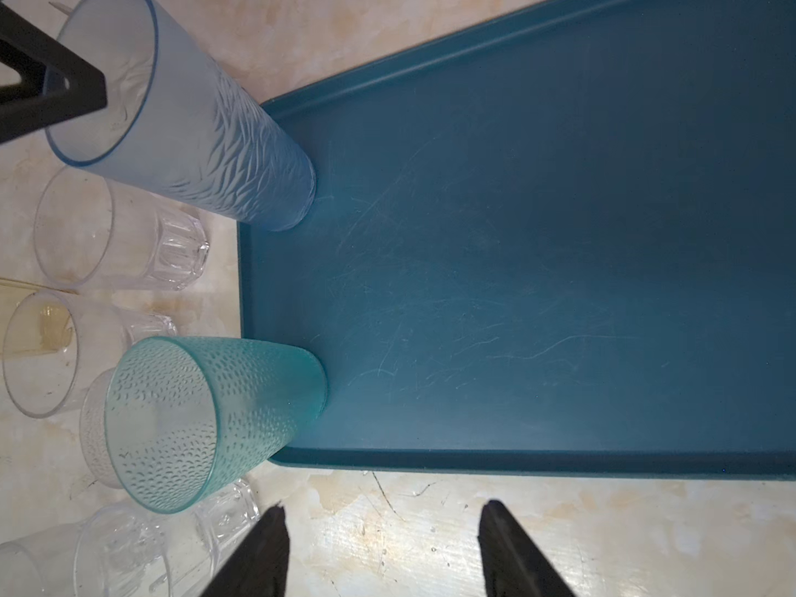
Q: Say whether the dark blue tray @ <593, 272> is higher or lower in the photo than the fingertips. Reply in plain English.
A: The dark blue tray @ <593, 272> is higher in the photo.
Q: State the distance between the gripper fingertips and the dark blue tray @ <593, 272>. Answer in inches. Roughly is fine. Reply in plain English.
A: Straight-line range from the fingertips to the dark blue tray @ <593, 272>: 8 inches.
